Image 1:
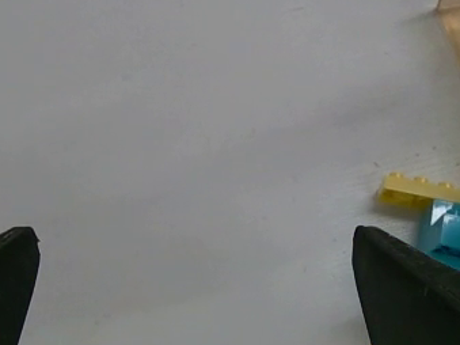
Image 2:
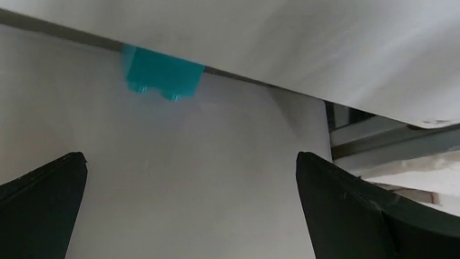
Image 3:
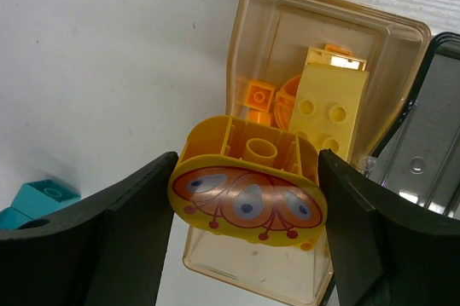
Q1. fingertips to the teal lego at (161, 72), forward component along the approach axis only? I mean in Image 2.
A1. About 2.9 centimetres

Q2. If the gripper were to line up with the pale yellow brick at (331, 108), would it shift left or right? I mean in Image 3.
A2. Right

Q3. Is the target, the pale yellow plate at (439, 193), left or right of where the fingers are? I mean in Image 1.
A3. Right

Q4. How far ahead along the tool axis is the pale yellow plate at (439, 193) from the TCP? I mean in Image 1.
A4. About 12.4 centimetres

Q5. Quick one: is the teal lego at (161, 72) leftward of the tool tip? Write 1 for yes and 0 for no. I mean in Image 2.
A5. 1

